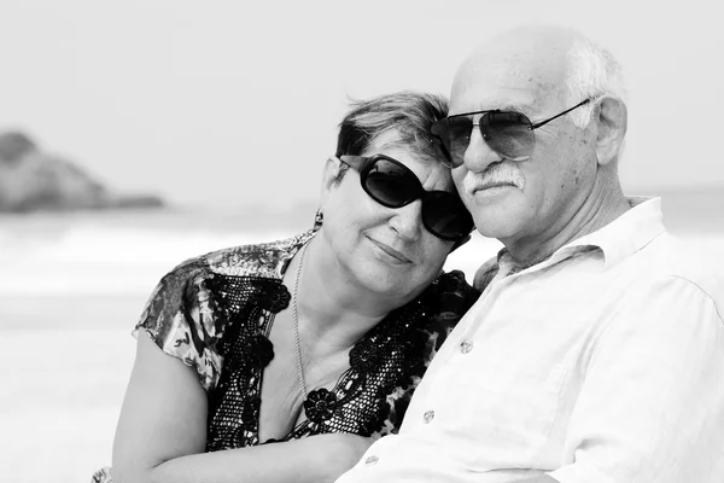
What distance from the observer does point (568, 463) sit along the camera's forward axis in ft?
7.41

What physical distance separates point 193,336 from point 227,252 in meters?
0.31

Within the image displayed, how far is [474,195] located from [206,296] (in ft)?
2.77

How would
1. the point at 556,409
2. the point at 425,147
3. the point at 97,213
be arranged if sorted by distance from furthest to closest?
the point at 97,213
the point at 425,147
the point at 556,409

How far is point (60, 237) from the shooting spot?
15773mm

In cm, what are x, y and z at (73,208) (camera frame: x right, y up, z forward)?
(-445, 51, 1636)

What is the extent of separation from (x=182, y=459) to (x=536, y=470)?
982mm

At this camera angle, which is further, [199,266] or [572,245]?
[199,266]

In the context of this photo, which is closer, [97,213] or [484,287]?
[484,287]

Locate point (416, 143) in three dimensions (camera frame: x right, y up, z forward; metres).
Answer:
(0.15, 0.26, 2.86)

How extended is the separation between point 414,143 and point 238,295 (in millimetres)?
679

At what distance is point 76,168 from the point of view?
16547 mm

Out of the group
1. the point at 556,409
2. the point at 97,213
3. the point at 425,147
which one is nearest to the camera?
the point at 556,409

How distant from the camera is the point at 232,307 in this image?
304 centimetres

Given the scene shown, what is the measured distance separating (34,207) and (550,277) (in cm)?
1536

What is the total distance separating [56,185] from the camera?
1678 cm

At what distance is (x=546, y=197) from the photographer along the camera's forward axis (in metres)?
2.61

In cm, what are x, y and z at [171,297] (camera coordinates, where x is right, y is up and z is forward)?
(-54, -16, 301)

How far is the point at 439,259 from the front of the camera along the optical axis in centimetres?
294

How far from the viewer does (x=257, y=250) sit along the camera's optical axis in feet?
10.5

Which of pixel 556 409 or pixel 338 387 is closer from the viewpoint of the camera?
pixel 556 409

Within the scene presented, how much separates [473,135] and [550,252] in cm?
36

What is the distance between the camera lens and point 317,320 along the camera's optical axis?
10.1 feet
